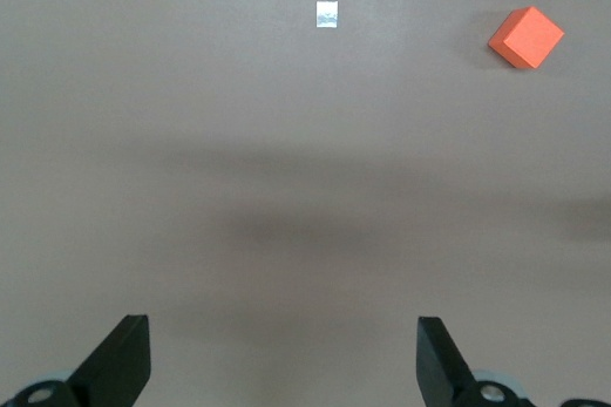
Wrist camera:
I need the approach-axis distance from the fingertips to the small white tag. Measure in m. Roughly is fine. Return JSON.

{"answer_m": 0.39}

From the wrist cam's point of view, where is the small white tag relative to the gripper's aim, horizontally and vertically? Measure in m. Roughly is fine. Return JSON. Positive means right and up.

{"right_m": 0.03, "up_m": 0.20}

